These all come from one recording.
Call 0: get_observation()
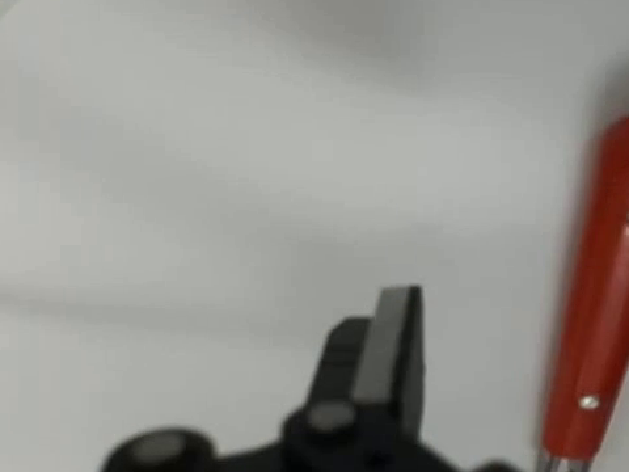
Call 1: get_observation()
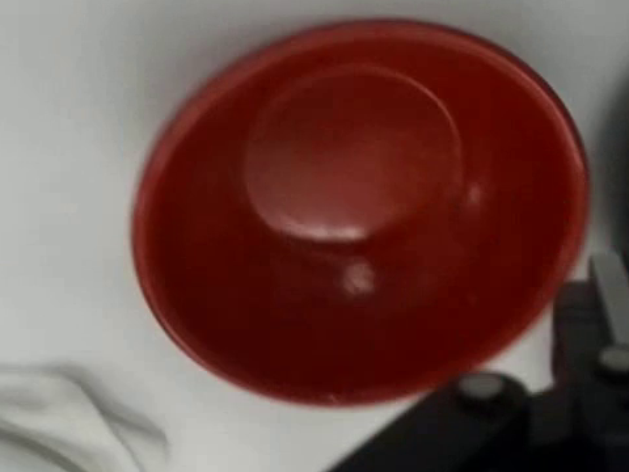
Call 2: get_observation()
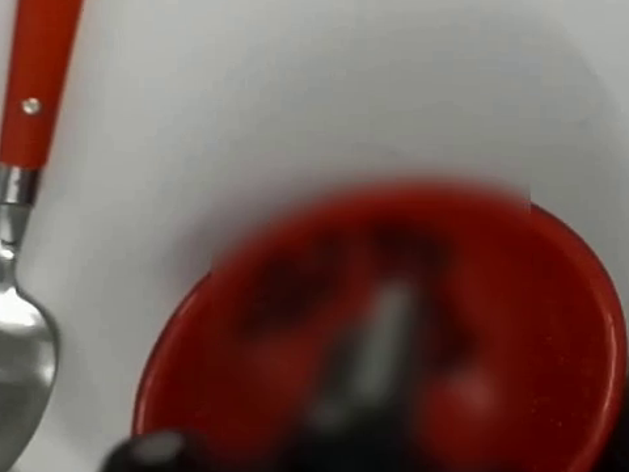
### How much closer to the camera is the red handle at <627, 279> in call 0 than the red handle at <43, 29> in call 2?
12.6 cm

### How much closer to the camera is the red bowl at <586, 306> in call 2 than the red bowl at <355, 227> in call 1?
7.3 cm

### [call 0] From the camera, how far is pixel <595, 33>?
15.6 cm

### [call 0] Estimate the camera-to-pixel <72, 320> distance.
21.2 cm

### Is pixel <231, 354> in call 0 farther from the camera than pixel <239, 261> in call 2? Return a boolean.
false

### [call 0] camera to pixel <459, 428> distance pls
22.1 cm

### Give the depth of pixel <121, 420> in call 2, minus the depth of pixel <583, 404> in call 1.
24.2 cm

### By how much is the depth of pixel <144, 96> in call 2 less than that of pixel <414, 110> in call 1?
6.5 cm

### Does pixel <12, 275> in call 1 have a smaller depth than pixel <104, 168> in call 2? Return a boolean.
false

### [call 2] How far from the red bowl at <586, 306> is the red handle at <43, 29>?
19.4 cm

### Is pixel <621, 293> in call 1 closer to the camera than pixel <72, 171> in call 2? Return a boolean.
true

